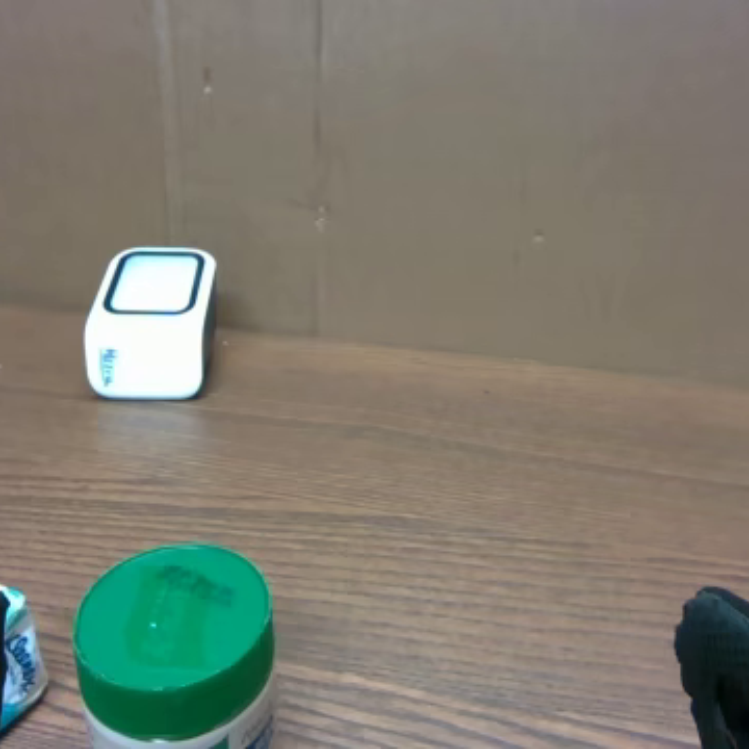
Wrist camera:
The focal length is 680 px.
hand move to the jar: 6.0 centimeters to the left / 9.3 centimeters down / 8.7 centimeters forward
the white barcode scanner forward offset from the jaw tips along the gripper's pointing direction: 40.2 centimeters
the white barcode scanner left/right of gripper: Left
